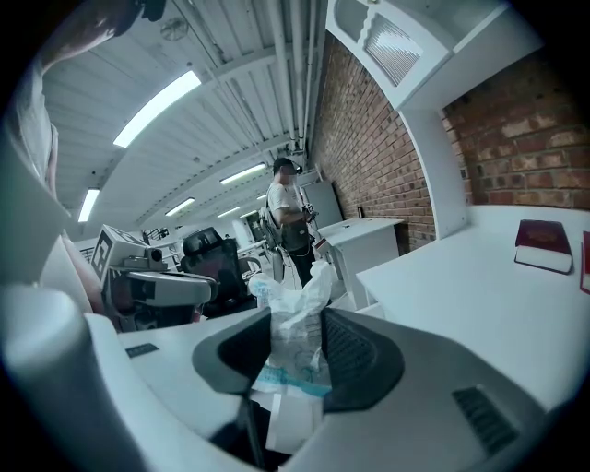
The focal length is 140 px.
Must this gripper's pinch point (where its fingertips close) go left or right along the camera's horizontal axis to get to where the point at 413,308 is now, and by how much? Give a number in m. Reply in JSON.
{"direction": "right", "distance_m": 0.239}

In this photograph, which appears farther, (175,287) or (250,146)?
(250,146)

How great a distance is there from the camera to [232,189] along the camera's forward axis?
3819mm

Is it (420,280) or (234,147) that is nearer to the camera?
(420,280)

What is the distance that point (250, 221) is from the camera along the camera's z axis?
363.0 cm

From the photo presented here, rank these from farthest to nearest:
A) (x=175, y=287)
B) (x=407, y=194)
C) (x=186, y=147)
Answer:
(x=186, y=147), (x=407, y=194), (x=175, y=287)

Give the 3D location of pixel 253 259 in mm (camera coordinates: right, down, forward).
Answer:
(-841, 331, 2399)

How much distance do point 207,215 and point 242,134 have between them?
271.5cm

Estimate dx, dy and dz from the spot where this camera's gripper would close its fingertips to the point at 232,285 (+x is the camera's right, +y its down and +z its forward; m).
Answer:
(-0.568, 0.325, 0.985)

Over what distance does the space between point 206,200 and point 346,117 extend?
4.330m

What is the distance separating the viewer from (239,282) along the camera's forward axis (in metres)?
1.107

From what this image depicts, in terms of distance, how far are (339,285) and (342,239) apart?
1023mm

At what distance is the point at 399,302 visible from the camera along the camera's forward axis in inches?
10.01

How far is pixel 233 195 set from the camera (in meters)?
3.854

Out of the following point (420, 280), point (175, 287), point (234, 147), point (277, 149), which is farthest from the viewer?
point (277, 149)

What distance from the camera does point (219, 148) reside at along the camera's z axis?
94.72 inches

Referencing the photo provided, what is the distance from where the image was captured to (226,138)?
2.194 meters

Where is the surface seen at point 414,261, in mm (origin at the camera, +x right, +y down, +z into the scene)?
(366, 65, 371)

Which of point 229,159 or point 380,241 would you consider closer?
point 380,241

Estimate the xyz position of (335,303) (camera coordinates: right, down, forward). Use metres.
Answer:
(0.402, 0.723, 1.502)

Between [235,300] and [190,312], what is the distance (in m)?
1.149

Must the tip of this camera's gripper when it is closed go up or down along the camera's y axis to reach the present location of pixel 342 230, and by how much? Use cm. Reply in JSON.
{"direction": "up", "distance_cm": 17.0}

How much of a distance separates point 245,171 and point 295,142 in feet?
4.613

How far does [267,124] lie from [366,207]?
2522 millimetres

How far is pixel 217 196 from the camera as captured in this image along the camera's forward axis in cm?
381.3

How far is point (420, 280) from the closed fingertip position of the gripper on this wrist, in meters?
0.364

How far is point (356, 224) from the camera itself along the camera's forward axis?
1.471 metres
